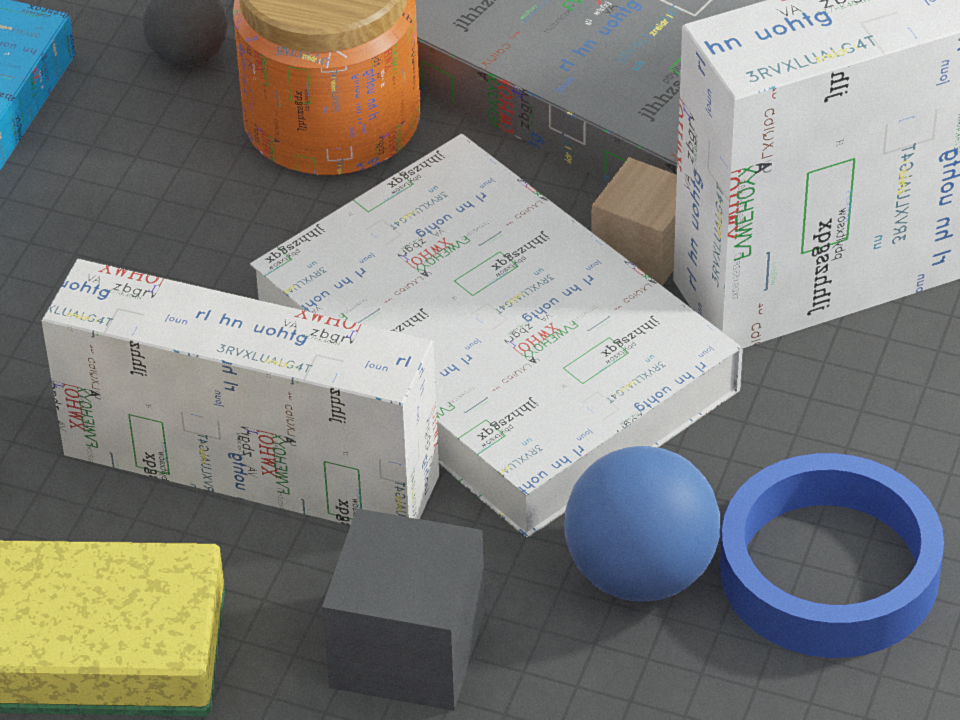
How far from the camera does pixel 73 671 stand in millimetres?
1349

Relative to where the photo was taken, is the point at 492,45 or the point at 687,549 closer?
the point at 687,549

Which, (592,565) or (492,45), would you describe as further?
(492,45)

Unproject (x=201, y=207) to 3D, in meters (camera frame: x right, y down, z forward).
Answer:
(-0.135, -0.074, 1.579)

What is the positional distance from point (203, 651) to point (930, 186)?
398mm

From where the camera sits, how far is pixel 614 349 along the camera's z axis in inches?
57.83

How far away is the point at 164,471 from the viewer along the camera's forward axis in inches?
57.25

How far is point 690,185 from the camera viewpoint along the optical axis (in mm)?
1475

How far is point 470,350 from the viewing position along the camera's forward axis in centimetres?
147.0

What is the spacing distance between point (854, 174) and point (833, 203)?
0.056 feet

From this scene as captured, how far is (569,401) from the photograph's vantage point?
4.749 ft

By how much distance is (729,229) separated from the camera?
144.5cm

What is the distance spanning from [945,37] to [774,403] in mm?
188

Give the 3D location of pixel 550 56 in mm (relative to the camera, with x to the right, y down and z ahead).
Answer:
(35, -149, 1599)

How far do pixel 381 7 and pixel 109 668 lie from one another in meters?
0.363

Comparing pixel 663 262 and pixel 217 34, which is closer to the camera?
pixel 663 262

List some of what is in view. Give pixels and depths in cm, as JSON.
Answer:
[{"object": "ball", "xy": [642, 523], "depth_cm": 136.0}]

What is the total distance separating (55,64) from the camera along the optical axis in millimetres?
1635
